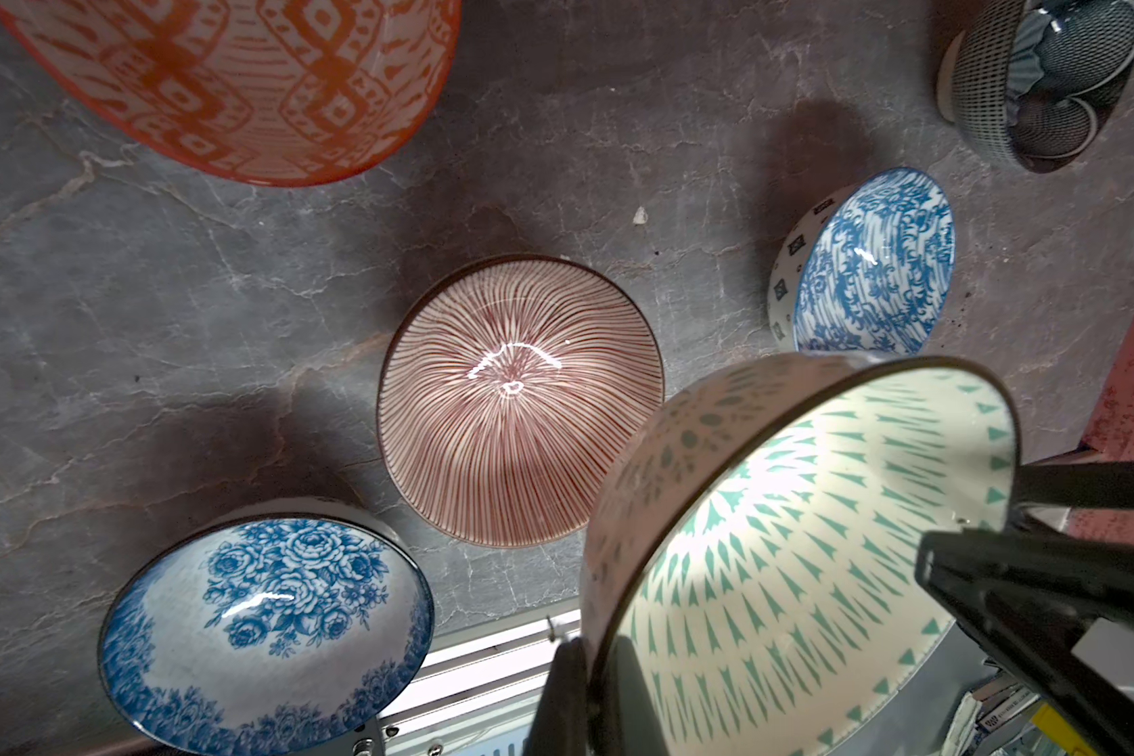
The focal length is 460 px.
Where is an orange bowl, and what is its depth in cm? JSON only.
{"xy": [271, 91], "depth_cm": 16.5}
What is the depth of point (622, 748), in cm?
6.6
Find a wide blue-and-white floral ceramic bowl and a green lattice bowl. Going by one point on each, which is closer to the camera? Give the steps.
Wide blue-and-white floral ceramic bowl: pixel (267, 635), depth ≈ 22.7 cm
Green lattice bowl: pixel (777, 492), depth ≈ 15.2 cm
Comparison: 15.2 < 22.7
Closer to the camera: green lattice bowl
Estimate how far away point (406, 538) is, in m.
0.256
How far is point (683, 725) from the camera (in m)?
0.127
